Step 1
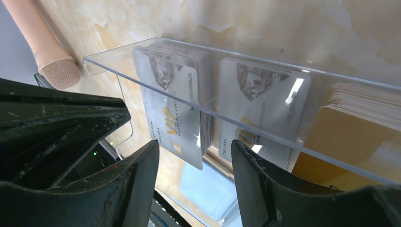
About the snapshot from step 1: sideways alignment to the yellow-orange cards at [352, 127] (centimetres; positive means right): 6
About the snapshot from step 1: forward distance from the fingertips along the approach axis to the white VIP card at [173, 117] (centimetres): 2
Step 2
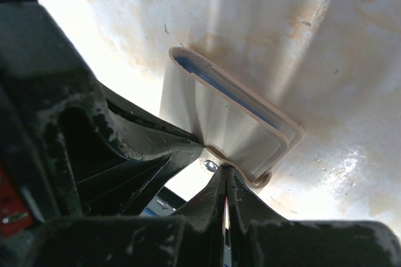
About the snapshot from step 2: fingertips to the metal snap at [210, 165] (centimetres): 1
